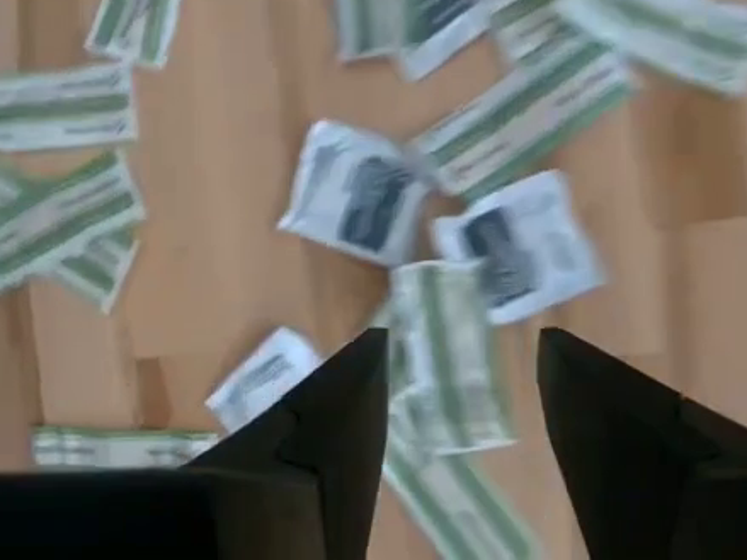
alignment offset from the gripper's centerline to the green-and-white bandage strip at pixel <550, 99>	right: 4.2 cm, up: 3.6 cm
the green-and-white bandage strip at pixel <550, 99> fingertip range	14.3 cm
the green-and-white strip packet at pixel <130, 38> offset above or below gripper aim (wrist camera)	up: 6.0 cm
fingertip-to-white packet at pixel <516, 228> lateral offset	right: 2.8 cm
